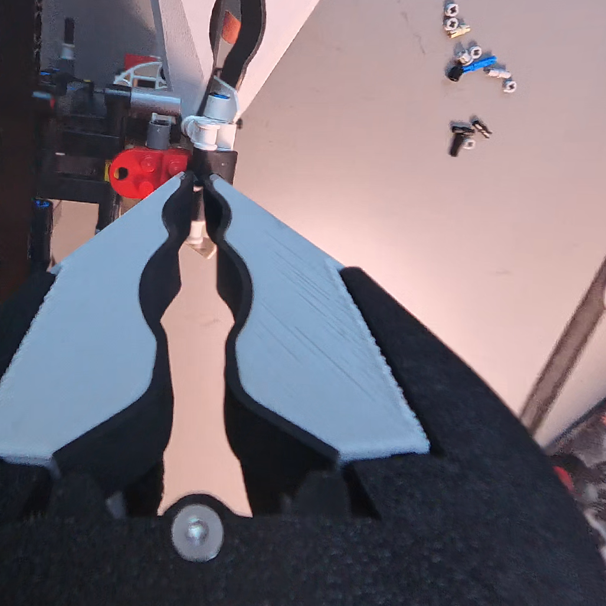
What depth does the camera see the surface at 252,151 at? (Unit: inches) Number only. 12.2
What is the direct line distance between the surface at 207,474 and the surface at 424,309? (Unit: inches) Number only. 9.3
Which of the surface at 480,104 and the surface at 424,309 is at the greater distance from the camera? surface at 424,309
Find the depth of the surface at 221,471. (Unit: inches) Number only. 17.5
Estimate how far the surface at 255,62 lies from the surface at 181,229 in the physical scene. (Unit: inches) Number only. 2.9
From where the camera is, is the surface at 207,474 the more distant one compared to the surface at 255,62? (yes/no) yes
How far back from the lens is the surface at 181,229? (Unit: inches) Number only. 4.6
